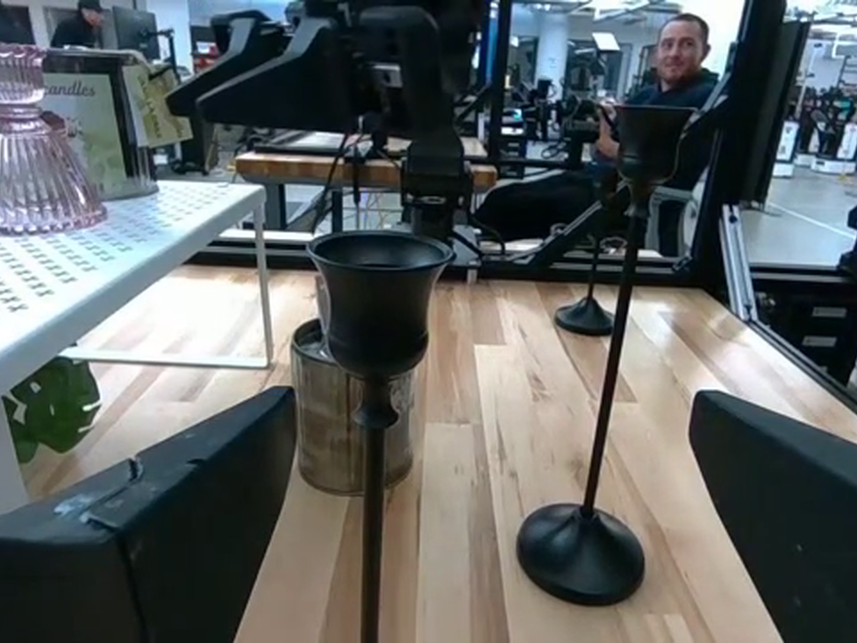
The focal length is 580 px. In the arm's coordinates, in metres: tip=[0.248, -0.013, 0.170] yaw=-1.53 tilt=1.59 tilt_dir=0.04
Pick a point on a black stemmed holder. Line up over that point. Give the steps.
Black stemmed holder: pixel (379, 304)
Where the gripper would land: below the picture
Offset right in the picture ≈ -0.026 m
Offset up in the picture ≈ 0.022 m
Picture right, in the arm's axes = (cos(yaw), sin(yaw)) = (cos(-1.53), sin(-1.53)) = (0.041, -0.999)
Picture up, in the arm's axes = (-sin(yaw), cos(yaw)) = (0.999, 0.041)
Move = offset right × picture right + offset up × picture up = -0.026 × (0.041, -0.999) + 0.022 × (0.999, 0.041) = (0.021, 0.027) m
Target = tip + move = (0.248, -0.013) + (0.021, 0.027) = (0.269, 0.014) m
Length of the move = √(0.021² + 0.027²) = 0.034 m
Lined up to begin with (within 0.02 m)? 0.034 ≥ 0.02, so no
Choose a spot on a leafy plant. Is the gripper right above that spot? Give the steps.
Leafy plant: pixel (54, 408)
Where the gripper would land: below the picture
Offset right in the picture ≈ -0.223 m
Offset up in the picture ≈ 0.188 m
Picture right, in the arm's axes = (cos(yaw), sin(yaw)) = (cos(-1.53), sin(-1.53)) = (0.041, -0.999)
Picture up, in the arm's axes = (-sin(yaw), cos(yaw)) = (0.999, 0.041)
Move = offset right × picture right + offset up × picture up = -0.223 × (0.041, -0.999) + 0.188 × (0.999, 0.041) = (0.179, 0.230) m
Target = tip + move = (0.248, -0.013) + (0.179, 0.230) = (0.427, 0.217) m
Length of the move = √(0.179² + 0.230²) = 0.291 m
Lined up (within 0.02 m)? 0.291 ≥ 0.02, so no
